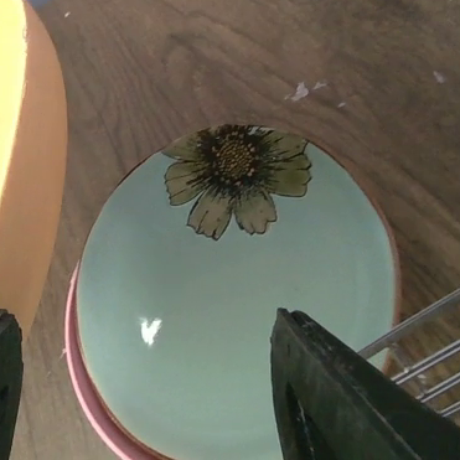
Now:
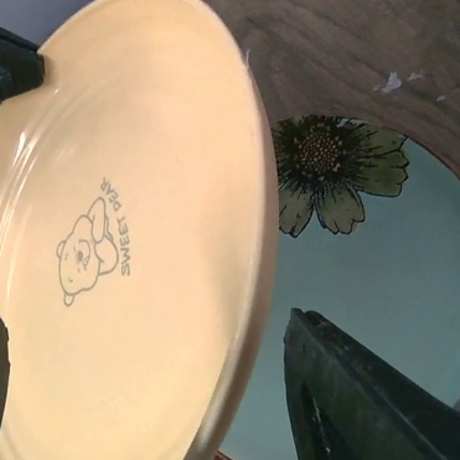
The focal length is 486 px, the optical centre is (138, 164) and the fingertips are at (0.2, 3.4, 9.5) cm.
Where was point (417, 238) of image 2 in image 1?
[320, 234]
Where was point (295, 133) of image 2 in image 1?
[213, 142]
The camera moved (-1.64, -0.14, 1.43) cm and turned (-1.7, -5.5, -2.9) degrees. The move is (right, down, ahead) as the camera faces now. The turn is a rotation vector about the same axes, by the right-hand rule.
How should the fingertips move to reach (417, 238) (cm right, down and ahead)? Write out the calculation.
Same point in image 1: (320, 234)
Lens distortion: small
Without the rotation = (320, 234) rotated by (1.7, 5.5, 2.9) degrees = (371, 233)
Disparity in x = 371 - 417 = -46 px
Pixels from centre = 371 - 138 = 233 px
Depth = (focal length * move right - pixels from centre * move ahead) / disparity = (486 * (-1.64) - 233 * 1.43) / (-46) = (-797.04 - 333.19) / (-46) = -1130.23 / (-46) = 24.6 cm
Right of the camera ~ 14.3 cm
Down from the camera ~ 3.8 cm
From the fingertips = (right, down, depth) - fingertips = (14.3, 3.8, 24.6) - (0.2, 3.4, 9.5) = (14.1, 0.4, 15.1) cm
If I closed now, would that point be between the fingertips? no
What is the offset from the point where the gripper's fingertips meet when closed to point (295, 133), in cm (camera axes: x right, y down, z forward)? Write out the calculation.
Same point in image 1: (213, 142)
Lens distortion: small
Without the rotation = (213, 142) rotated by (1.7, 5.5, 2.9) degrees = (263, 132)
Disparity in x = 263 - 295 = -32 px
Pixels from centre = 263 - 138 = 125 px
Depth = (focal length * move right - pixels from centre * move ahead) / disparity = (486 * (-1.64) - 125 * 1.43) / (-32) = (-797.04 - 178.75) / (-32) = -975.79 / (-32) = 30.5 cm
Right of the camera = (x - centre x) * depth / focal length = (295 - 138) * 30.5 / 486 = 9.9 cm
Down from the camera = (y - centre y) * depth / focal length = (133 - 164) * 30.5 / 486 = -1.9 cm
From the fingertips = (right, down, depth) - fingertips = (9.9, -1.9, 30.5) - (0.2, 3.4, 9.5) = (9.7, -5.3, 21.0) cm
If I closed now, would that point be between the fingertips? no
